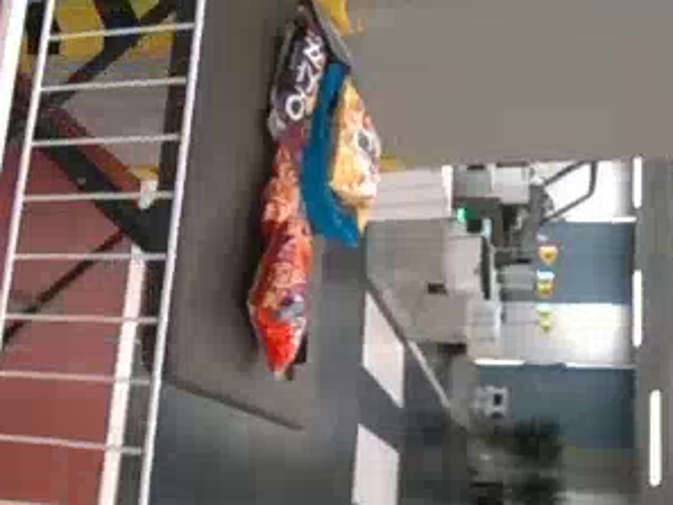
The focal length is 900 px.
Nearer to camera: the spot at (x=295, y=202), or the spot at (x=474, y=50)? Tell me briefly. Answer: the spot at (x=295, y=202)
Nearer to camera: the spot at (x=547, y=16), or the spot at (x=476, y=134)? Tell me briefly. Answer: the spot at (x=547, y=16)
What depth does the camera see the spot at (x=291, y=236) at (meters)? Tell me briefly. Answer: Somewhere near 1.37 metres.
